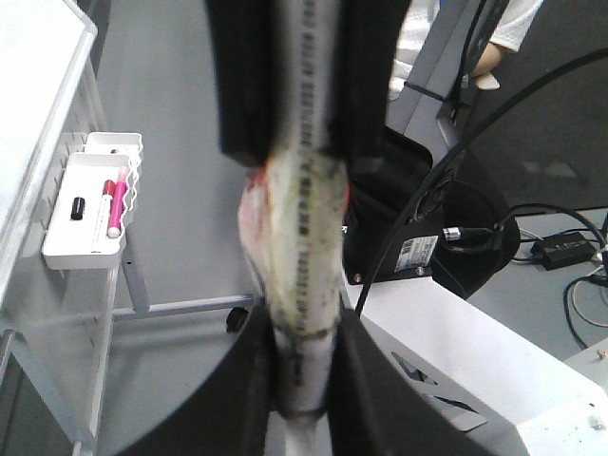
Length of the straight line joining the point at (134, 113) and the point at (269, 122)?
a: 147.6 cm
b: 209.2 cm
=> b
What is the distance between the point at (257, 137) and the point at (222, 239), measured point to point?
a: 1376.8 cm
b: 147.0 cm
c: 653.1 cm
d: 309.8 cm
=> b
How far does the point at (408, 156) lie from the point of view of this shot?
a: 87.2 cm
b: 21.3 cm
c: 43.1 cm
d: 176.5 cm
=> c
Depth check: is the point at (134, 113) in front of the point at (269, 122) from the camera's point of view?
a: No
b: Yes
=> a
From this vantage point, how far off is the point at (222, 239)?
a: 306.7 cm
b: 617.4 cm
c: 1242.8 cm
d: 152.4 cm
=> d
